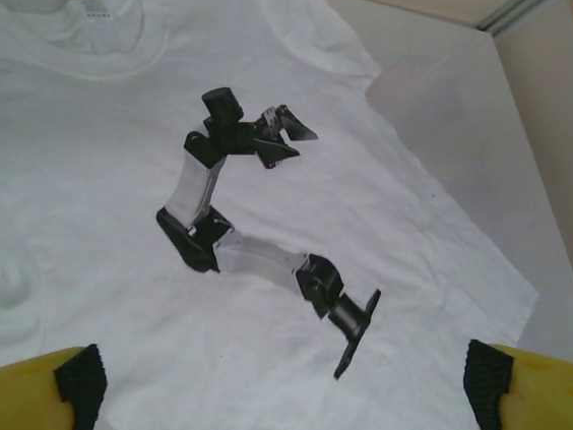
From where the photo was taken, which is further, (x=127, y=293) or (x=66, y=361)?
(x=127, y=293)

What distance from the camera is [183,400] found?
336mm

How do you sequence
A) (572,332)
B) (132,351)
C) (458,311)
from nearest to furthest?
(132,351), (458,311), (572,332)

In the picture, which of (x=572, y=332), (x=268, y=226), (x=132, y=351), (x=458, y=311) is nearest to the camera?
(x=132, y=351)

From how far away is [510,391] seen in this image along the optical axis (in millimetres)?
78

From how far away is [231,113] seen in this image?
41.8 centimetres

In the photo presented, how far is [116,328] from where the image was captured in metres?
0.329

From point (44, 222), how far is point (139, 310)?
10.9 cm

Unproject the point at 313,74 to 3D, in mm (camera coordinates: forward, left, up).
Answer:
(523, -35, 183)

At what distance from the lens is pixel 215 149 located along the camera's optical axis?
1.369ft

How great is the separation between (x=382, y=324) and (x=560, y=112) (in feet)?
1.791

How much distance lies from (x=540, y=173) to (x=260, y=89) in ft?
1.873

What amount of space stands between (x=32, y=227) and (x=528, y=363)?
355 mm

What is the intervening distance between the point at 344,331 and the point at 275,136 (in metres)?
0.223

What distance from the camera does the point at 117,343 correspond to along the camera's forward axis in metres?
0.326

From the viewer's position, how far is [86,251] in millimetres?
336

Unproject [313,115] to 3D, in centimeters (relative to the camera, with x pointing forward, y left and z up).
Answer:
(50.1, -3.3, 12.4)

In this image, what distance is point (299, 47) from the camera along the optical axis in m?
0.524

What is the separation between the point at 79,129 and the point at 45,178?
0.057 m

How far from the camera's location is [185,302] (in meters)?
0.361

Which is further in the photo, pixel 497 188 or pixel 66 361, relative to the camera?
pixel 497 188

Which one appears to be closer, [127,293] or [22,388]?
[22,388]

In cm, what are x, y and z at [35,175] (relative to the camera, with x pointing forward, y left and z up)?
(33.5, 21.6, 3.4)
